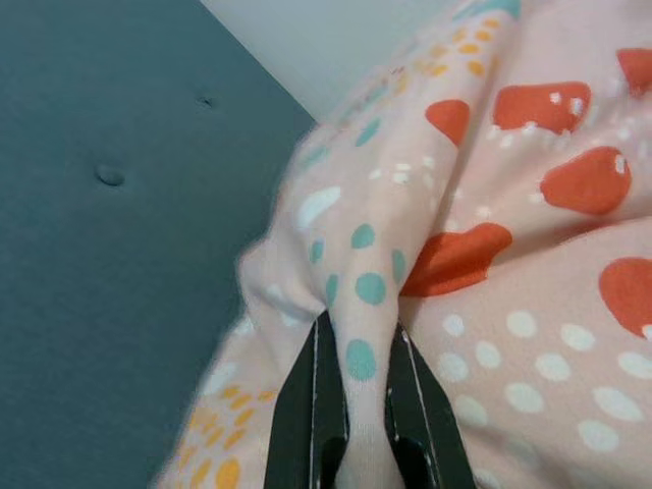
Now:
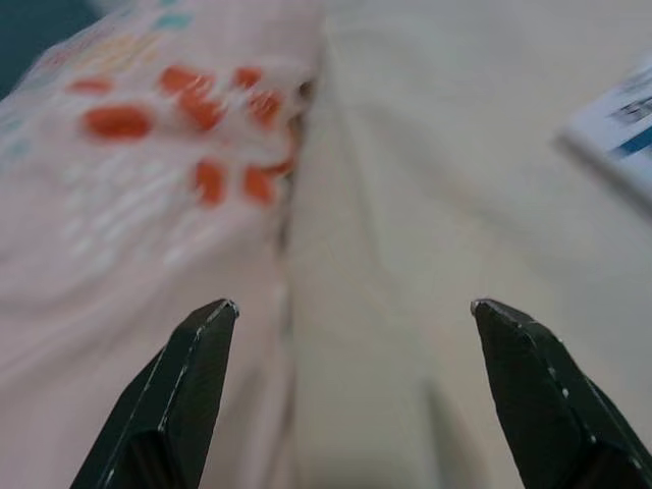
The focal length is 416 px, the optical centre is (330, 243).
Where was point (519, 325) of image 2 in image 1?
on the gripper
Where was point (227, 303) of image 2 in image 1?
on the gripper
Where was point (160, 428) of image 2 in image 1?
on the gripper
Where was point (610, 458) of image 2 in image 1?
on the gripper
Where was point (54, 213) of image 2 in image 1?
out of view
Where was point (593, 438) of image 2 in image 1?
on the gripper
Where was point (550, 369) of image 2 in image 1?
on the gripper
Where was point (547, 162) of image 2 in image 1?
out of view
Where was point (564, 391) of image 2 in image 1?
on the gripper
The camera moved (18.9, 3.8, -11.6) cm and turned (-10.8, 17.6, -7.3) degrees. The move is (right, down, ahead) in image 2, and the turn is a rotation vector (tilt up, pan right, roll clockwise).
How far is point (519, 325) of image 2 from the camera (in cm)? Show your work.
In image 1: it moves with the camera, so can't triangulate
Depth by eye ≈ 9.1 cm
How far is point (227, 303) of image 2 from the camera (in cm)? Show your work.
In image 1: it moves with the camera, so can't triangulate
Depth by eye ≈ 11.3 cm
